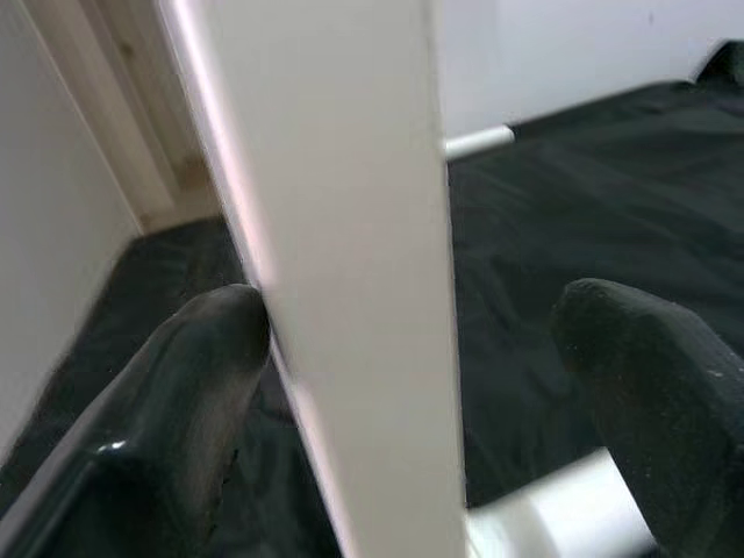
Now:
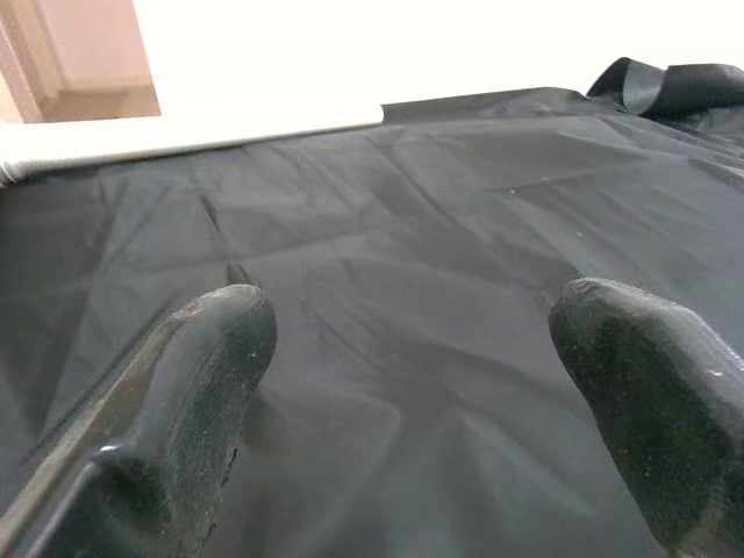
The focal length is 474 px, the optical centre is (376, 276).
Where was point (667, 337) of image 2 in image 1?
on the gripper
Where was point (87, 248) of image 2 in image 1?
hidden
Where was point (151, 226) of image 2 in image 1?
hidden
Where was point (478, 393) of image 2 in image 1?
hidden
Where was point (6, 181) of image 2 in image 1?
hidden
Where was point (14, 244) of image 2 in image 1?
hidden
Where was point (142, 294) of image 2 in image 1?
hidden
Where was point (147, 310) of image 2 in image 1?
hidden
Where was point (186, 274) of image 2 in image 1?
hidden
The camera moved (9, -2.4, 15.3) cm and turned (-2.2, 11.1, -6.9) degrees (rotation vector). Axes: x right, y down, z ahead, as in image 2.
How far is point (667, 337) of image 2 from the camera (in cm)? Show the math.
Match in image 1: it moves with the camera, so can't triangulate
Depth ≈ 6.8 cm
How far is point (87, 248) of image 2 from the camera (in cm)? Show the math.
Match in image 1: hidden, so can't triangulate
Depth ≈ 33.2 cm
